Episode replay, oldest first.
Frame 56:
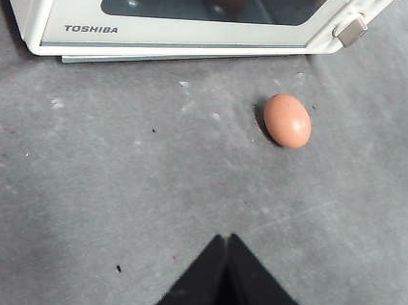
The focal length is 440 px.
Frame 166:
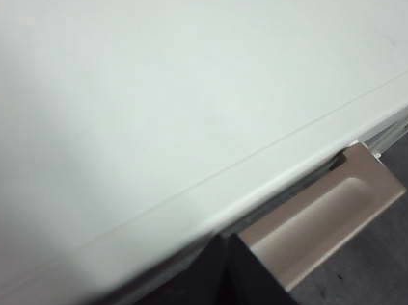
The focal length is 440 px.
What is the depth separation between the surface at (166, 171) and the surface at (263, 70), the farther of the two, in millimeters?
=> 32 mm
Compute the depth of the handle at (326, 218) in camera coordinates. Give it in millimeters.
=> 148 mm
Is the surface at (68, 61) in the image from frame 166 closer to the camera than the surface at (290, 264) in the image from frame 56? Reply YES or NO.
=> YES
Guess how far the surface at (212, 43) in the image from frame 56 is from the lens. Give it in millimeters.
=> 415 mm
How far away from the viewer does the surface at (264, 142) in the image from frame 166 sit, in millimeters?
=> 145 mm
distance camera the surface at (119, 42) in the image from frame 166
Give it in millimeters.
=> 150 mm
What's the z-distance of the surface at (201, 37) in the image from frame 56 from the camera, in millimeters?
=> 397 mm
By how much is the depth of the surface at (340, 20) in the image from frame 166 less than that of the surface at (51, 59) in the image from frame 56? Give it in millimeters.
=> 172 mm
